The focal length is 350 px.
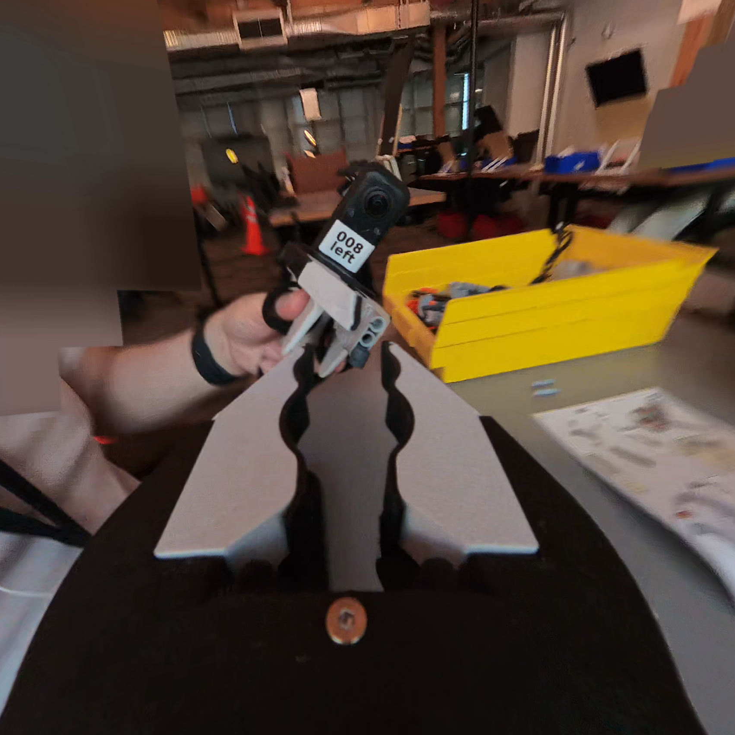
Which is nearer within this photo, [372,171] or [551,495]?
[551,495]

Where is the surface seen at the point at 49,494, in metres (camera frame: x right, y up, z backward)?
(-0.186, -0.074, -0.192)

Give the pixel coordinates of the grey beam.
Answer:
(371,328)

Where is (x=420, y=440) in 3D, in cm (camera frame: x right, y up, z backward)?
(1.3, -1.9, -8.7)

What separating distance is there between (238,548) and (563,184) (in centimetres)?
311.2

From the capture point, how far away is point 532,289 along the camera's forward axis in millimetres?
343

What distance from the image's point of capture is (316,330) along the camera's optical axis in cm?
25.1

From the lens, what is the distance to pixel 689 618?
18.4cm

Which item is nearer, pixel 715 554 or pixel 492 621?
pixel 492 621

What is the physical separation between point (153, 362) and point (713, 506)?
438mm

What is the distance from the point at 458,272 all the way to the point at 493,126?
129.35 inches

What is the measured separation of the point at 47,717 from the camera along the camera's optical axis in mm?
41

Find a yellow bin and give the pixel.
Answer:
(544, 303)

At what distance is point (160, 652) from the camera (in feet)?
0.147

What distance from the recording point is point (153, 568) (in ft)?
0.189

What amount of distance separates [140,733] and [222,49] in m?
7.083

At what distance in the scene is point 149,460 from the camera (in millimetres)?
371

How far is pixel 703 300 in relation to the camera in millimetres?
511

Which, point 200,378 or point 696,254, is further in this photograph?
point 696,254
